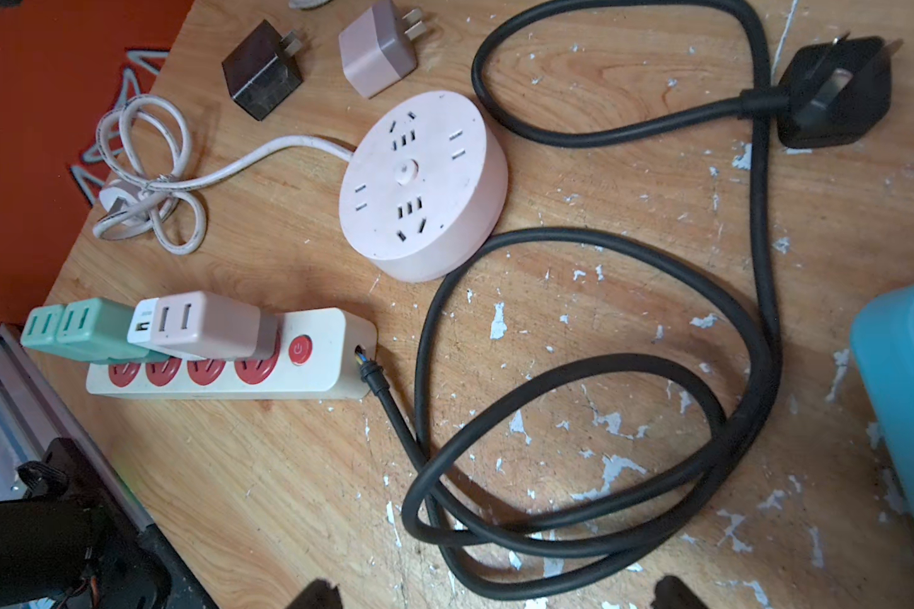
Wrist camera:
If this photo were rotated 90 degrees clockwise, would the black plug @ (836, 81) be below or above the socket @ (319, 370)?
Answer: below
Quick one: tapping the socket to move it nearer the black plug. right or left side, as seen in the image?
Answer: left
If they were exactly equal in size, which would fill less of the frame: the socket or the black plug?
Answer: the socket
